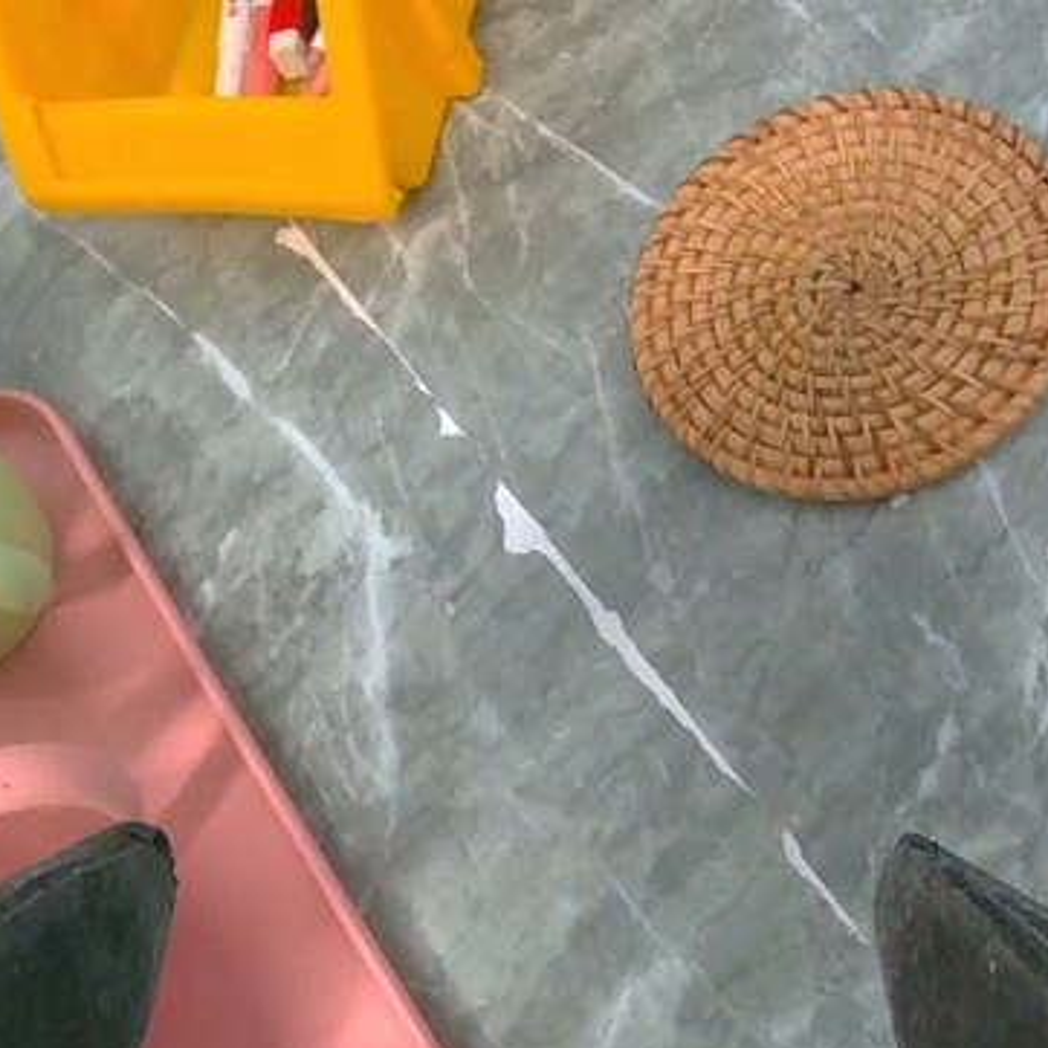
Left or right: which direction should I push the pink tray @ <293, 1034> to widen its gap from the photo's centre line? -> left
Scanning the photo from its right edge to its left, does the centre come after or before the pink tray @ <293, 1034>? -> before
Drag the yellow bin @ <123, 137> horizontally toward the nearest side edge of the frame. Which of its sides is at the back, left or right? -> right
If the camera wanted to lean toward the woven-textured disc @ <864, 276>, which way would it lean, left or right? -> right
